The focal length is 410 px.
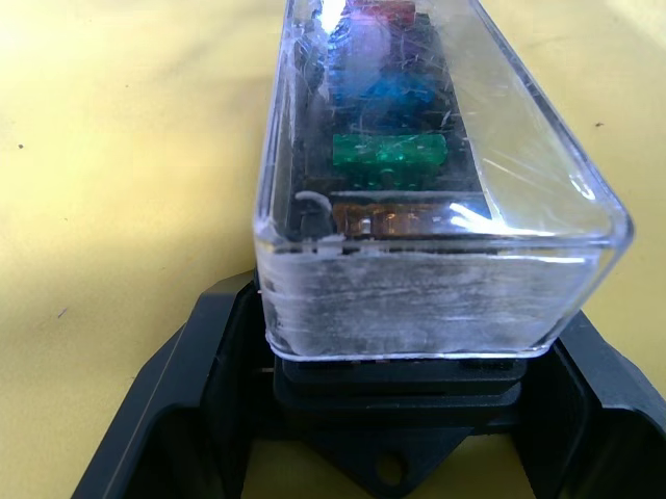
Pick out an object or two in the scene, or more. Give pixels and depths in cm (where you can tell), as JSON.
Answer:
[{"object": "clear cover", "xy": [437, 282]}, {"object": "fuses", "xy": [390, 157], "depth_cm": 7.1}]

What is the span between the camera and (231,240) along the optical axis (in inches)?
4.12

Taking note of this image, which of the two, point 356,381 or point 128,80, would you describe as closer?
point 356,381

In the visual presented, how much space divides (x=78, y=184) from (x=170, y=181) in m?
0.028

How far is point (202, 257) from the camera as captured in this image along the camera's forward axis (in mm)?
102

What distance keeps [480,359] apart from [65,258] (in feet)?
0.330

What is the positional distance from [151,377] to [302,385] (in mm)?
23

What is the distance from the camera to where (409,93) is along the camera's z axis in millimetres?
84

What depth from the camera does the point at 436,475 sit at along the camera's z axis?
0.247 ft

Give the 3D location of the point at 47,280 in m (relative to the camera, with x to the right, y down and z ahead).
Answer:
(-0.070, 0.009, 0.100)

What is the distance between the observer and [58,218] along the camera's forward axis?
0.364 ft

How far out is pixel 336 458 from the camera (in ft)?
0.227

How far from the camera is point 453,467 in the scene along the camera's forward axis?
0.077m

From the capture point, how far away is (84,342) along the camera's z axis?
0.090 m

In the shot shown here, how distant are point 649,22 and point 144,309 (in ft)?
0.739

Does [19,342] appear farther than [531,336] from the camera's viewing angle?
Yes

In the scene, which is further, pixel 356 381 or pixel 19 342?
pixel 19 342

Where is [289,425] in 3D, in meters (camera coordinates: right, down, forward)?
(-0.007, 0.031, 0.070)
